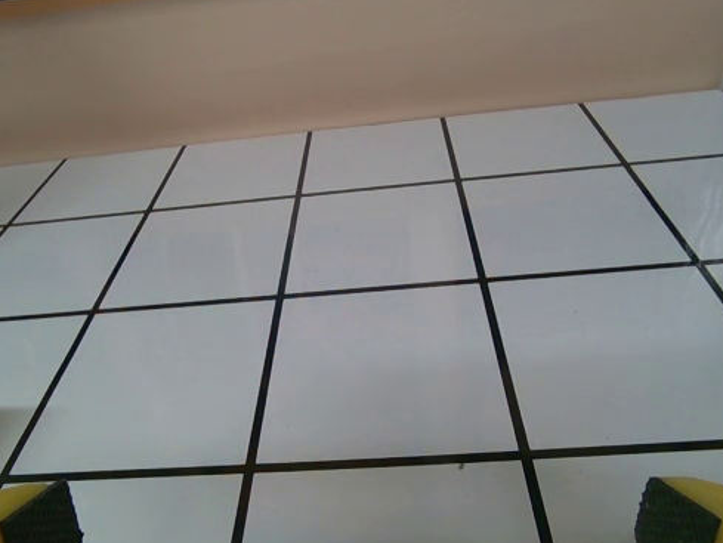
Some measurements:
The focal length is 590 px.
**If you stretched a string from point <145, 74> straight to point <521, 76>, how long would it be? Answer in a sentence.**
Point <145, 74> and point <521, 76> sit about 293 mm from each other.

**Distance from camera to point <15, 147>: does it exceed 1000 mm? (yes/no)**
No

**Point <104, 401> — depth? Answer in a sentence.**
Seen from the camera, point <104, 401> lies at a depth of 246 mm.

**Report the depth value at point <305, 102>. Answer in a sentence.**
Point <305, 102> appears at a camera distance of 471 mm.

